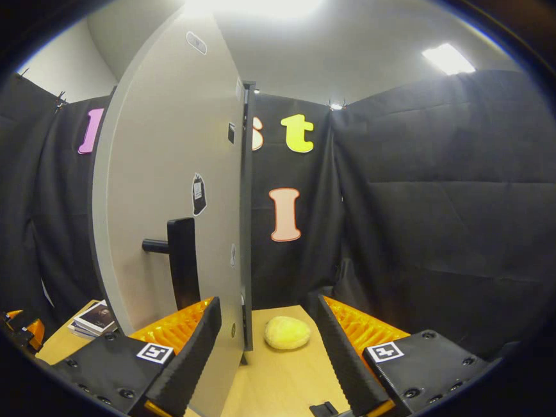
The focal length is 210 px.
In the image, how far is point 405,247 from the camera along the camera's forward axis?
709 mm

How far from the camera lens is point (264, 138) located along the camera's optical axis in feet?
3.33

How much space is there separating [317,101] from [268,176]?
746 mm

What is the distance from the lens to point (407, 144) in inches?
28.02

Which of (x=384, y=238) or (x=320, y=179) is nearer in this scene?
(x=384, y=238)

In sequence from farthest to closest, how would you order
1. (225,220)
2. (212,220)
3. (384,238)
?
(384,238)
(225,220)
(212,220)

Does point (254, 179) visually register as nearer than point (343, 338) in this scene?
No

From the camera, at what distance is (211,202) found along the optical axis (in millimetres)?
261

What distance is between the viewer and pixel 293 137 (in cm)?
106.3

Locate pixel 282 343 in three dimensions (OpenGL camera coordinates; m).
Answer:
(0.020, -0.491, -0.529)

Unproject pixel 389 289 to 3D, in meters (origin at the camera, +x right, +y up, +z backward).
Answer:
(0.494, -0.400, -0.747)

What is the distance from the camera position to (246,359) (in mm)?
487

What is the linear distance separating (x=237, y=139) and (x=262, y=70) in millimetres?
1229

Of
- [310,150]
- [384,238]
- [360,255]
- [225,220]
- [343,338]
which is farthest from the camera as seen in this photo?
[310,150]

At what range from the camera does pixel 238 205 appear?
408 mm

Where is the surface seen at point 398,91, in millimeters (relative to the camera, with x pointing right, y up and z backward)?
(588, 644, -717)

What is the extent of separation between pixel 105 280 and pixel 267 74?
1545 mm

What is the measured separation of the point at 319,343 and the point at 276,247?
0.56m

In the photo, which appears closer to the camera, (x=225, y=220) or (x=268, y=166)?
(x=225, y=220)

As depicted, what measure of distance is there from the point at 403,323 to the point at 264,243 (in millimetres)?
795

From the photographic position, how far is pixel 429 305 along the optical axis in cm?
55.4

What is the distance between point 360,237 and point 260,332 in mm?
662

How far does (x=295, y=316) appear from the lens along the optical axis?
799 millimetres
